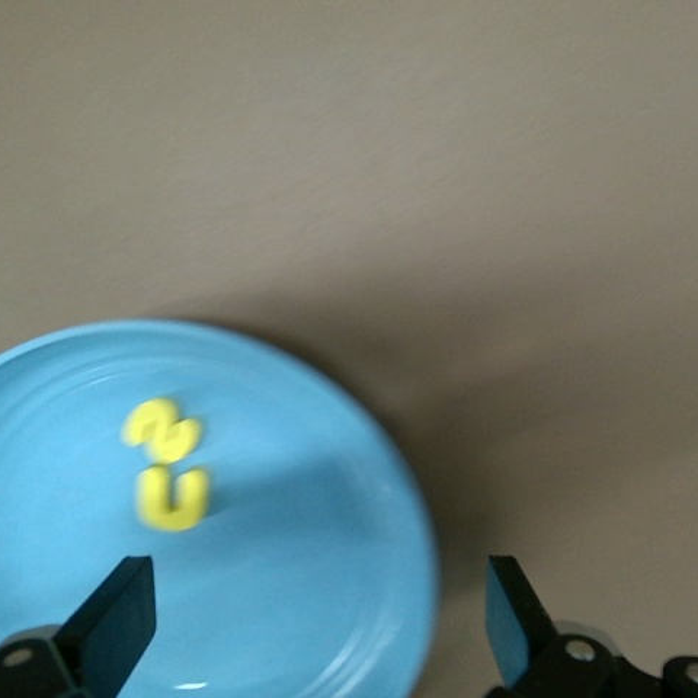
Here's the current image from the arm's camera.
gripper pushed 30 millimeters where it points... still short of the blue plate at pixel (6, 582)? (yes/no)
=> Yes
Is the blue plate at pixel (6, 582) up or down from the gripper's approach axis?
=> Down
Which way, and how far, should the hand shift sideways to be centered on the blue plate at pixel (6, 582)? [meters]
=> Left: 0.125 meters
